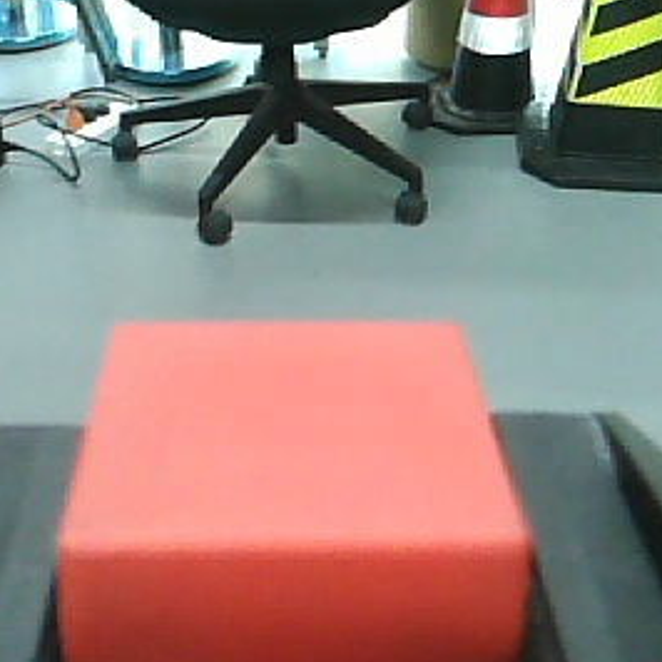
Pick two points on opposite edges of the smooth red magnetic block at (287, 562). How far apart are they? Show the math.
Actual size ~ 3.4 cm
Edge pixels: (60, 562), (531, 562)
Apparent size = 531 - 60 = 471 px
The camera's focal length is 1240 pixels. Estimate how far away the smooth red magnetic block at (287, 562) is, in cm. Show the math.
Depth = focal length * actual size / apparent size = 1240 * 3.4 / 471 = 9.0 cm
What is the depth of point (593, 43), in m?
2.268
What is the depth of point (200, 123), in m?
2.602
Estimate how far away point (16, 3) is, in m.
3.085
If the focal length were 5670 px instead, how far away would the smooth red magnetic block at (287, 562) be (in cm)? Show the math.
Depth = focal length * actual size / apparent size = 5670 * 3.4 / 471 = 40.9 cm
